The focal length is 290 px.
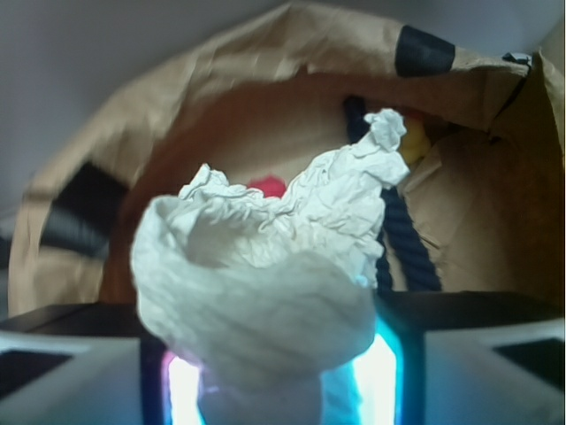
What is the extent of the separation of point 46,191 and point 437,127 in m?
0.21

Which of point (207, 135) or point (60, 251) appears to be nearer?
point (60, 251)

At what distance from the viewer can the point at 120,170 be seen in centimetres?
11.5

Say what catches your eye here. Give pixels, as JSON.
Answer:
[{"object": "white paper", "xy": [266, 283]}]

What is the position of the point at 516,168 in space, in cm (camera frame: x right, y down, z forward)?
(15.3, -3.0, 16.8)

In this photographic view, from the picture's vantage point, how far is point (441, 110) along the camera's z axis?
5.77 inches

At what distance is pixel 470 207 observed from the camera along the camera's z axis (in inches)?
7.15

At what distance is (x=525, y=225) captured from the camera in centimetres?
16.8

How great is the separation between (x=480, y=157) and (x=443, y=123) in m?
0.03

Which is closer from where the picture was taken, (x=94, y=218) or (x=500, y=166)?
(x=94, y=218)

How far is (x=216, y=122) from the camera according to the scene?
0.18m

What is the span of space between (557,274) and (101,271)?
0.24m

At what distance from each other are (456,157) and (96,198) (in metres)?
0.20

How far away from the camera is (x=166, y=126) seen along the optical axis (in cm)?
11.9

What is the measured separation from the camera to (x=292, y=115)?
18.9 cm

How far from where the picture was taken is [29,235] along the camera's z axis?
0.330 ft

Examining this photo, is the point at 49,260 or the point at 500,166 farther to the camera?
the point at 500,166

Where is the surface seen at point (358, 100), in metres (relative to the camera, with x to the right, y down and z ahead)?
(0.057, -0.073, 0.182)
